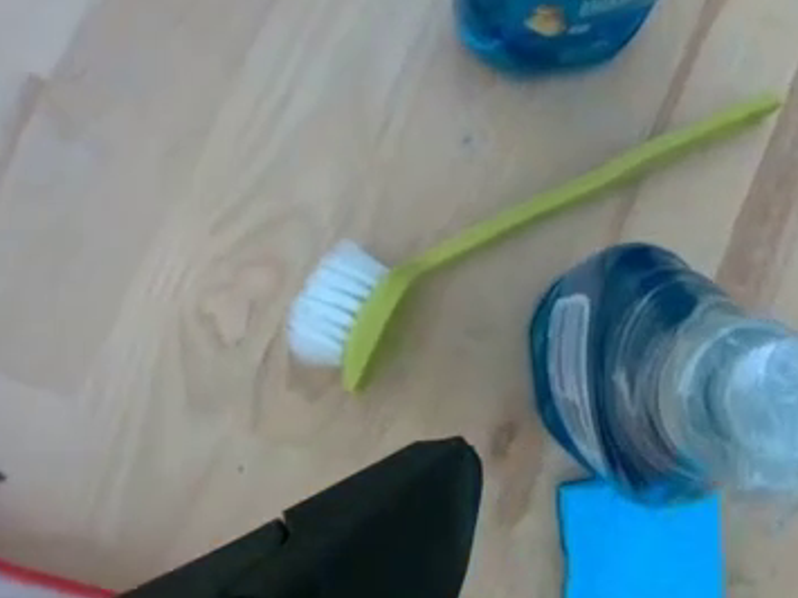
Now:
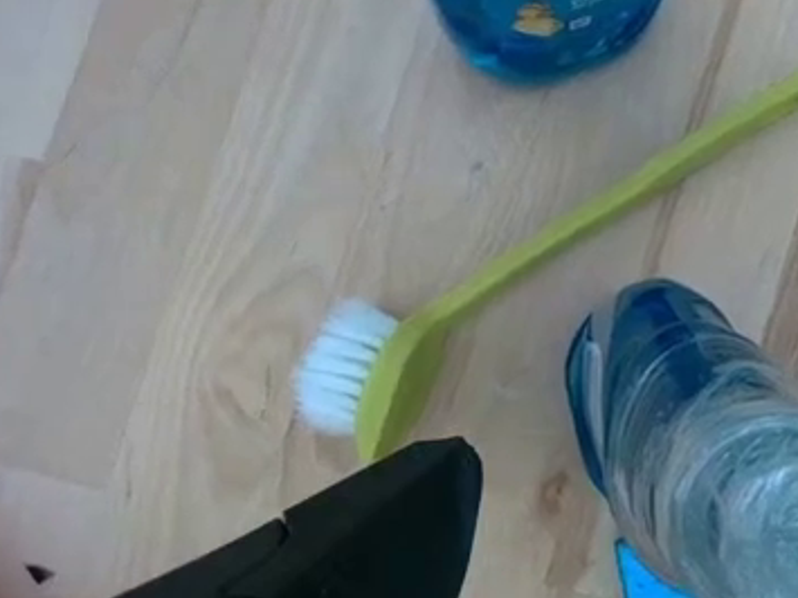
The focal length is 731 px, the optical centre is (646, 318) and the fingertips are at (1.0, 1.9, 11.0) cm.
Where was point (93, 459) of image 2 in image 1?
[67, 369]
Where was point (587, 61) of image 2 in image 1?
[578, 64]
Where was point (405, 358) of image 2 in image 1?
[396, 301]
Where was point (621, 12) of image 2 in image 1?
[612, 26]
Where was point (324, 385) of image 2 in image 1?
[319, 316]
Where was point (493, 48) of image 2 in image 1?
[501, 39]
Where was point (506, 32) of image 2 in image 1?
[518, 26]
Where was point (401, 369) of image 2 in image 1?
[391, 310]
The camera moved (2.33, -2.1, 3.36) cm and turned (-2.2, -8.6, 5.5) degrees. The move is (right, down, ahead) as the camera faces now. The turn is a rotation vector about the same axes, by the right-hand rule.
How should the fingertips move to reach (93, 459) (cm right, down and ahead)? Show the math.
In image 1: (67, 369)
Lens distortion: small
With the camera's turn undone = (67, 369) rotated by (2.2, 8.6, -5.5) degrees = (234, 382)
Shift in x = 234 - 93 = 141 px
Pixels from centre = 234 - 646 = -412 px
Depth = (focal length · move right - pixels from centre · move ahead) / shift = (731 · 2.33 - (-412) · 3.36) / 141 = (1703.23 - (-1384.32)) / 141 = 3087.55 / 141 = 21.9 cm
Right of the camera ≈ -16.8 cm
Down from the camera ≈ 4.3 cm
Offset = (right, down, depth) - fingertips = (-16.8, 4.3, 21.9) - (1.0, 1.9, 11.0) = (-17.8, 2.4, 10.9) cm
Between the fingers? no
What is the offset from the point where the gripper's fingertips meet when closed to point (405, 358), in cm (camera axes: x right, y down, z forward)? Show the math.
In image 1: (396, 301)
Lens distortion: small
With the camera's turn undone = (396, 301) rotated by (2.2, 8.6, -5.5) degrees = (511, 292)
Shift in x = 511 - 405 = 106 px
Pixels from centre = 511 - 646 = -135 px
Depth = (focal length · move right - pixels from centre · move ahead) / shift = (731 · 2.33 - (-135) · 3.36) / 106 = (1703.23 - (-453.6)) / 106 = 2156.83 / 106 = 20.3 cm
Right of the camera = (x - centre x) · depth / focal length = (405 - 646) · 20.3 / 731 = -6.7 cm
Down from the camera = (y - centre y) · depth / focal length = (358 - 318) · 20.3 / 731 = 1.1 cm
Offset = (right, down, depth) - fingertips = (-6.7, 1.1, 20.3) - (1.0, 1.9, 11.0) = (-7.7, -0.8, 9.3) cm
Between the fingers? no
